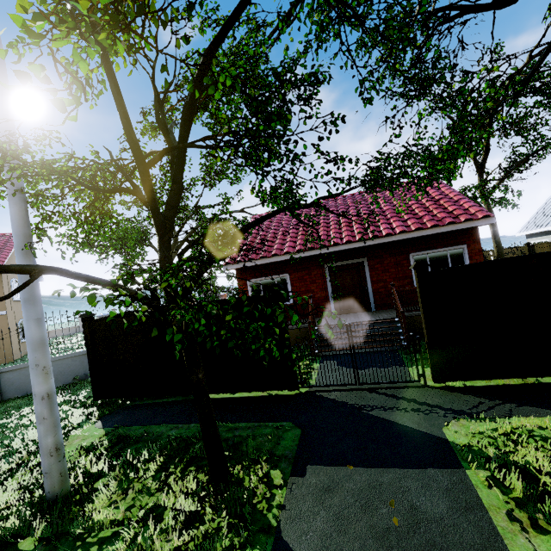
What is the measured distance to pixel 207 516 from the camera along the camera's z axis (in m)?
3.42

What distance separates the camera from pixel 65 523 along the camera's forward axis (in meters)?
3.71

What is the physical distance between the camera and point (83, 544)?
11.3ft

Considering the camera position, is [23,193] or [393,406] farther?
[393,406]

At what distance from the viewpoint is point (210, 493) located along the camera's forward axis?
378 cm

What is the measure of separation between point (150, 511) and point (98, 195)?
472 centimetres

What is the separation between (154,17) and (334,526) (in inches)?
197

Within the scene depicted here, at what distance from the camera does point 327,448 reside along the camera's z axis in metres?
4.42

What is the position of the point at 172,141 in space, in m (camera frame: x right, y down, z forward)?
(-1.52, -1.98, 4.08)

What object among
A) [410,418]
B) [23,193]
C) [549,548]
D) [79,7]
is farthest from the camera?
[410,418]

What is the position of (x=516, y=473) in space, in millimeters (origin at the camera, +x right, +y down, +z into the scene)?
(2827, 2313, 3225)

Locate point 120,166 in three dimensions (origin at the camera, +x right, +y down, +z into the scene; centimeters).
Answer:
(-249, -174, 441)

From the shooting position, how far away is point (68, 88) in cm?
105

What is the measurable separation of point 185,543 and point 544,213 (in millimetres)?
28403

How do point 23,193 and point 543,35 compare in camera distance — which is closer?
point 23,193

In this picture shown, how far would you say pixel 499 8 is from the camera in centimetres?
499

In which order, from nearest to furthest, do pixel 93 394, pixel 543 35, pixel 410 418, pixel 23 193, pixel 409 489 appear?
pixel 409 489
pixel 23 193
pixel 410 418
pixel 93 394
pixel 543 35

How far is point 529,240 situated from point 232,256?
2364 cm

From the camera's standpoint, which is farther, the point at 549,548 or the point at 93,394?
the point at 93,394

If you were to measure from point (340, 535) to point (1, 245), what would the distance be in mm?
26805

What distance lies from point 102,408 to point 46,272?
21.8ft

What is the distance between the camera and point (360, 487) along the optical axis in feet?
11.7

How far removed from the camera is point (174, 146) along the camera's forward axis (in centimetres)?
348
